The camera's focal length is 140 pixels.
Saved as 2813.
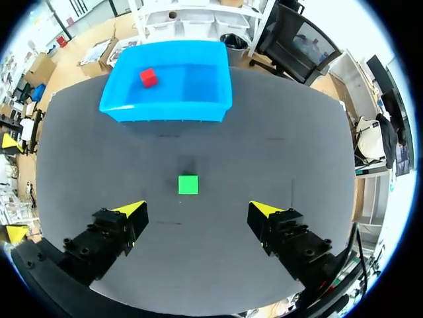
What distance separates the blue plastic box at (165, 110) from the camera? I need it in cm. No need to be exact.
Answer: 21 centimetres
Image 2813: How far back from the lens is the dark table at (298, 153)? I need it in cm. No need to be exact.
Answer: 26 centimetres
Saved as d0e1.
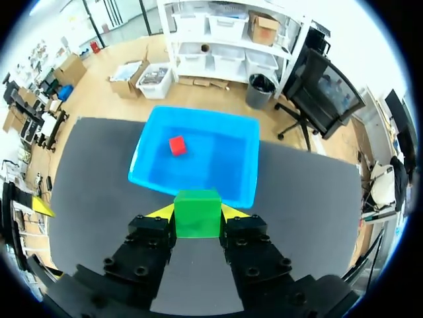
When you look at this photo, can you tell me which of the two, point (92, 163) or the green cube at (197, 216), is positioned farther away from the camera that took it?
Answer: Point (92, 163)
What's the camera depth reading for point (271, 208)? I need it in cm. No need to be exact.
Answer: 26 centimetres
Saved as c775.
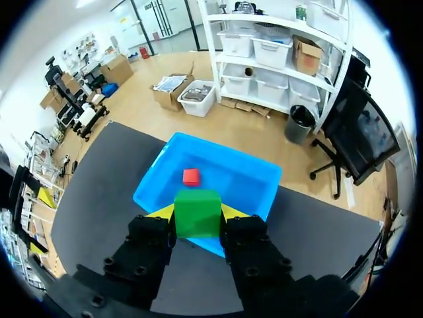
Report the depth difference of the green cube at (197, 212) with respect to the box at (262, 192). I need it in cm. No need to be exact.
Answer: -17 centimetres
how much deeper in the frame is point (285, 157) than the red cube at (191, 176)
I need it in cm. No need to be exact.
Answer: 76 centimetres
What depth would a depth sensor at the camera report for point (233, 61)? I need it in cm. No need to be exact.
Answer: 96 centimetres
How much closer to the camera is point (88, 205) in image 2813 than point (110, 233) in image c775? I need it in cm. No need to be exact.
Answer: 4 centimetres
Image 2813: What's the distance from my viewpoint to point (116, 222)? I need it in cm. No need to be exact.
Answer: 5 centimetres
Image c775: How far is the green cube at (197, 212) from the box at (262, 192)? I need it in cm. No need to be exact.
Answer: 21 centimetres
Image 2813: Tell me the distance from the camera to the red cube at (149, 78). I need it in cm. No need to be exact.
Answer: 24 centimetres
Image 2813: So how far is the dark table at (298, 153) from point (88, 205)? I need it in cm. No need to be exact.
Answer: 48 centimetres
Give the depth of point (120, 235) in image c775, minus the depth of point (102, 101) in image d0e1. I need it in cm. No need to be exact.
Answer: -109 centimetres
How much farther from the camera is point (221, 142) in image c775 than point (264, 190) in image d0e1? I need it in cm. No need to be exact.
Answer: 95 centimetres
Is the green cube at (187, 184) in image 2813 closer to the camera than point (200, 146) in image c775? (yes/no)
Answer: Yes
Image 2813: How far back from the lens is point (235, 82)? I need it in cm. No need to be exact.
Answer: 28 centimetres
